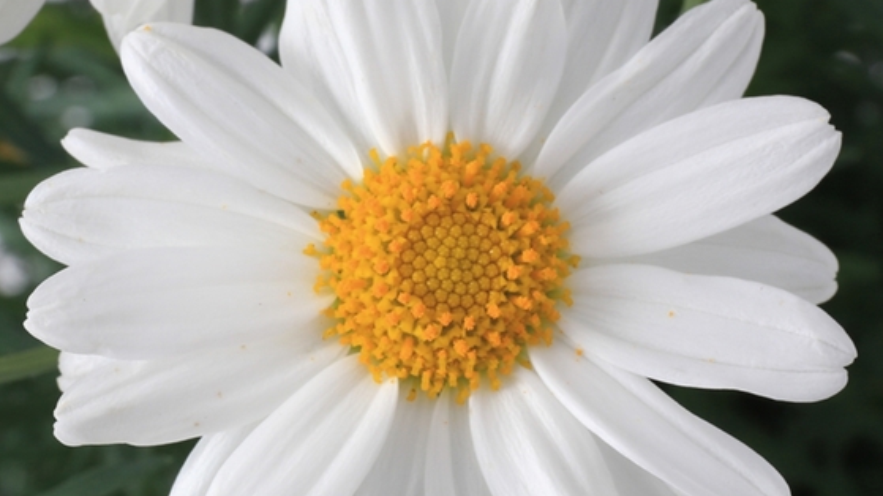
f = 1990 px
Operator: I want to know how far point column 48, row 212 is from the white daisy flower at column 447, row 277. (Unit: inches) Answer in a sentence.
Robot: Between point column 48, row 212 and the white daisy flower at column 447, row 277, the distance is 0.9 inches.
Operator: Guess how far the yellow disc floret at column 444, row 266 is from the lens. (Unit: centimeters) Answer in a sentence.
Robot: Relative to the camera, the yellow disc floret at column 444, row 266 sits at a depth of 11.9 centimeters.
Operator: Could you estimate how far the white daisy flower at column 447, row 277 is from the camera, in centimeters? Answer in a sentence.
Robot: Looking through the camera, the white daisy flower at column 447, row 277 is about 11.9 centimeters away.
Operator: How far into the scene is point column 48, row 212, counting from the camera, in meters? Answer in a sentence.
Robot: Point column 48, row 212 lies at roughly 0.111 meters from the camera.
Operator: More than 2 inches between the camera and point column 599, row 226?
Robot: Yes.
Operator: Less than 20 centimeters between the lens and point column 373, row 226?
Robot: Yes.
